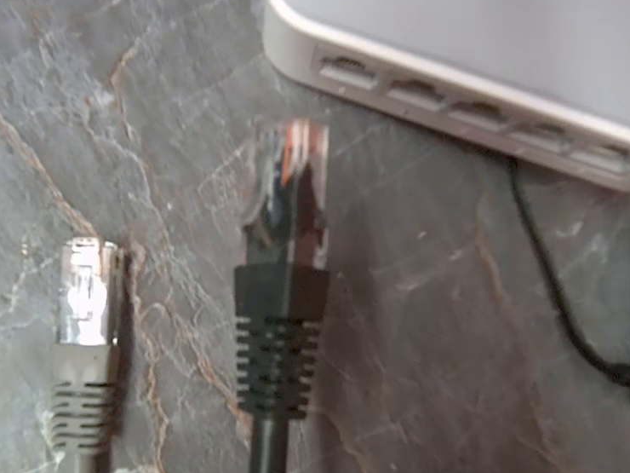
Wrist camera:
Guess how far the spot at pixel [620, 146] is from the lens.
13.4 cm.
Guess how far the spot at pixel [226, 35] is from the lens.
14.4 cm.
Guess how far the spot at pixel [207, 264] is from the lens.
13.6 cm.
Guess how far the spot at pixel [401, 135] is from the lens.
15.4 cm.
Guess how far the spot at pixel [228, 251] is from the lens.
13.8 cm.
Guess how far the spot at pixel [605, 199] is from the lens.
16.9 cm.
